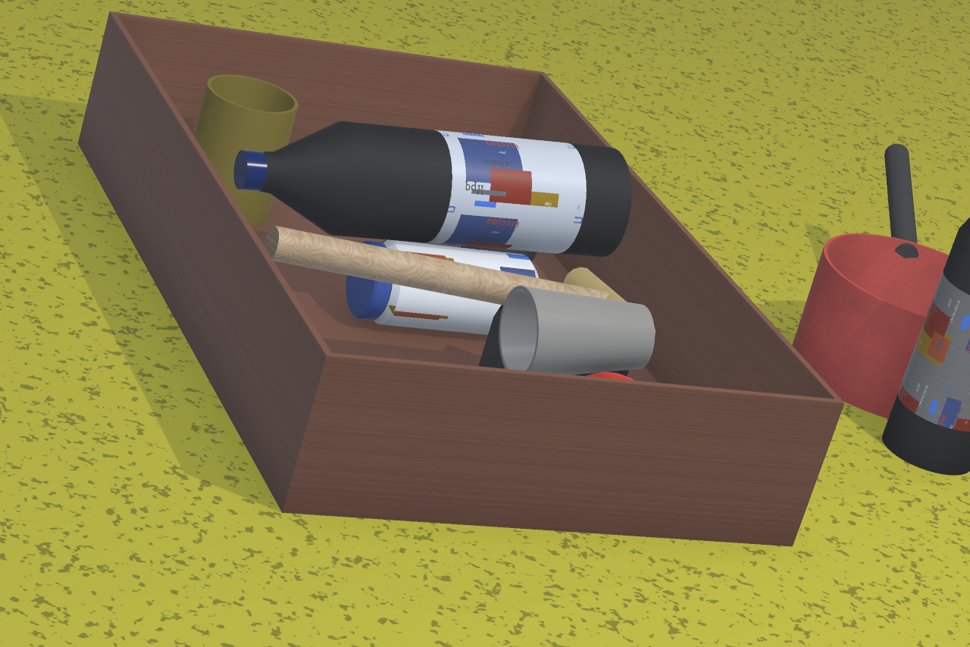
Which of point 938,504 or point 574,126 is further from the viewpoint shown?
point 574,126

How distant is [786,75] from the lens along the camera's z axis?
321.9 cm

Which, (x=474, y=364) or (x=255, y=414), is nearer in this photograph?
(x=255, y=414)

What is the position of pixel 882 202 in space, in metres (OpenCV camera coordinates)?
(0.391, -0.119, 2.922)

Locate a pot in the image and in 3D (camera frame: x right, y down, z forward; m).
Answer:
(860,322), at (0.305, -0.001, 2.413)

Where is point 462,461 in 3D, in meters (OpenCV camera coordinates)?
(-0.015, 0.094, 2.024)

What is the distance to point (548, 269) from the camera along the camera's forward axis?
2.51 metres

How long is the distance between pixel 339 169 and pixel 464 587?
41.0 centimetres

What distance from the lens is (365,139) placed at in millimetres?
2254

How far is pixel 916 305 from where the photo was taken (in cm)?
256.2

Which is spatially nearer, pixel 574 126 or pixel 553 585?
pixel 553 585

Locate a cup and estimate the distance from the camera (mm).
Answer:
(573,332), 2131 mm

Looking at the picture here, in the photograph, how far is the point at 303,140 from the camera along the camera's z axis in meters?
2.26

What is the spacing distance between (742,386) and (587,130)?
1.180 ft

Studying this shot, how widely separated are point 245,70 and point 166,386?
18.18 inches

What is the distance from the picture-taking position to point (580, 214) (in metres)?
2.32

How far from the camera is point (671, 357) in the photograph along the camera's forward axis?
234.1 centimetres

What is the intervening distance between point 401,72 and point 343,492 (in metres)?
0.64

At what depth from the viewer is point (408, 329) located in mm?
2318
